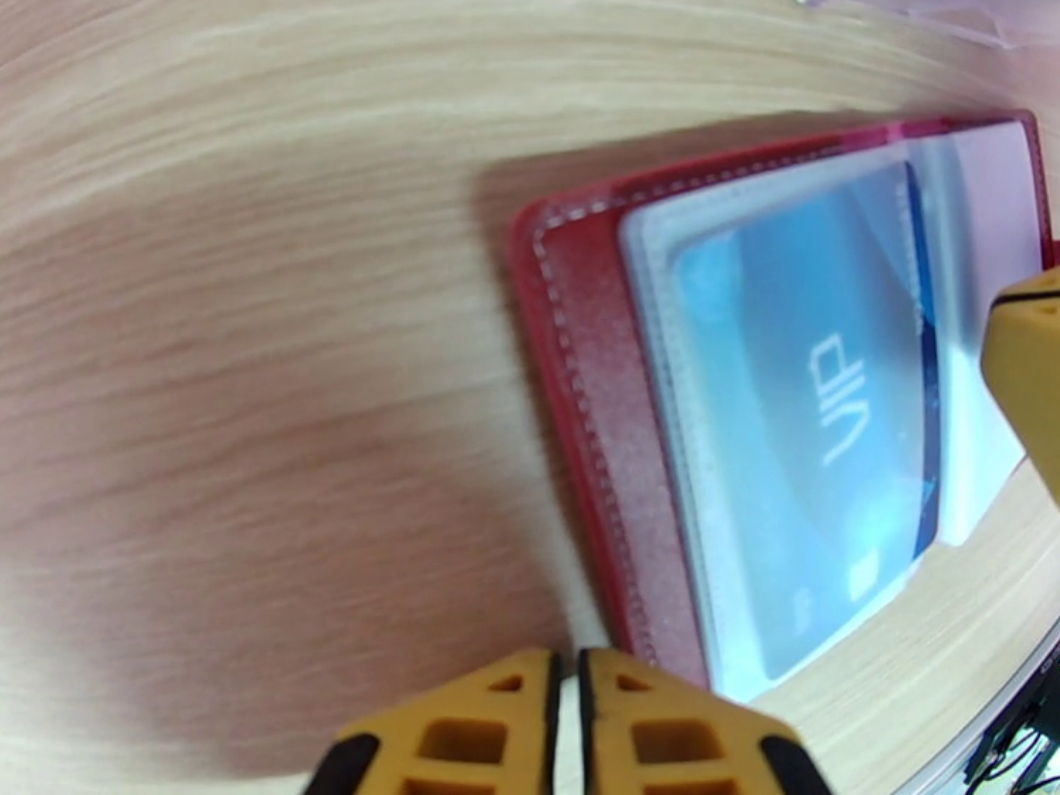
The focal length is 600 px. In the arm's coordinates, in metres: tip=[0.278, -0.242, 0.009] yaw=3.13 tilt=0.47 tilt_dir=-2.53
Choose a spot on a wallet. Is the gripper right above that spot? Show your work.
Wallet: pixel (612, 258)
Going straight down, the gripper lands at: (566, 657)
Error right in the picture ≈ 0.002 m
Error up in the picture ≈ 0.065 m
Picture right, in the arm's axes = (cos(yaw), sin(yaw)) = (cos(3.13), sin(3.13)) = (-1.000, 0.012)
Picture up, in the arm's axes = (-sin(yaw), cos(yaw)) = (-0.012, -1.000)
Move = error right × picture right + error up × picture up = 0.002 × (-1.000, 0.012) + 0.065 × (-0.012, -1.000) = (-0.003, -0.065) m
Goal = tip + move = (0.278, -0.242) + (-0.003, -0.065) = (0.275, -0.307) m
Length of the move = √((-0.003)² + (-0.065)²) = 0.065 m
Lined up (within 0.02 m)? 0.065 ≥ 0.02, so no
